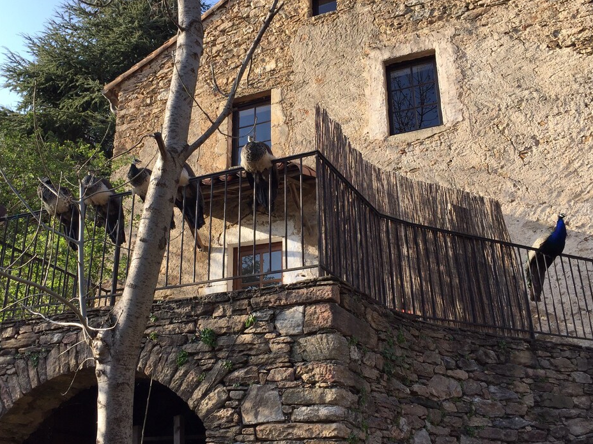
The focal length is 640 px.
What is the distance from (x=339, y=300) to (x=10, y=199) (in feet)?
22.7

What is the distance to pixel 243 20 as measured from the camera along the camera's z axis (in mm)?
9629

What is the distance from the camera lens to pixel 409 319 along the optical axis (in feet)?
18.0

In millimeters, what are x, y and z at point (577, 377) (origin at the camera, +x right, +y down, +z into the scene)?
(2612, 1447, 6034)

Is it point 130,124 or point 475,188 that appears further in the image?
point 130,124

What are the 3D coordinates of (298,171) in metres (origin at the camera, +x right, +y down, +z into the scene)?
(0.02, -0.57, 7.24)

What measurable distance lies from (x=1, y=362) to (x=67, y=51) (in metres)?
11.5

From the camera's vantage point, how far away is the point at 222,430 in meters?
4.53

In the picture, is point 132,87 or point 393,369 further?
point 132,87

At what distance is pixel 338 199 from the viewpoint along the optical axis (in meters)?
5.32

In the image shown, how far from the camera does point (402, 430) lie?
4.95 metres

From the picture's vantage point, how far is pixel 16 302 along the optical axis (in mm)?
4903

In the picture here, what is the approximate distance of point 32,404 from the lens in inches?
220

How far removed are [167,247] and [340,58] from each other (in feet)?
14.5

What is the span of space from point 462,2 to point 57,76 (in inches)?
411

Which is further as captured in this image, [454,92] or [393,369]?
[454,92]

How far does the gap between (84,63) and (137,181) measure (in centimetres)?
1038

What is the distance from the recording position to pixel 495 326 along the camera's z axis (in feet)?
19.7

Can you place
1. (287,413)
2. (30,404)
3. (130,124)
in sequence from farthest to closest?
(130,124)
(30,404)
(287,413)

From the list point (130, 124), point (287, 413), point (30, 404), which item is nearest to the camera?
point (287, 413)

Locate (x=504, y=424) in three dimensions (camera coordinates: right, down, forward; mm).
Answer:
(1785, 1745, 5546)

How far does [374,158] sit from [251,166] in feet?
8.91

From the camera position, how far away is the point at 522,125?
7.74 metres
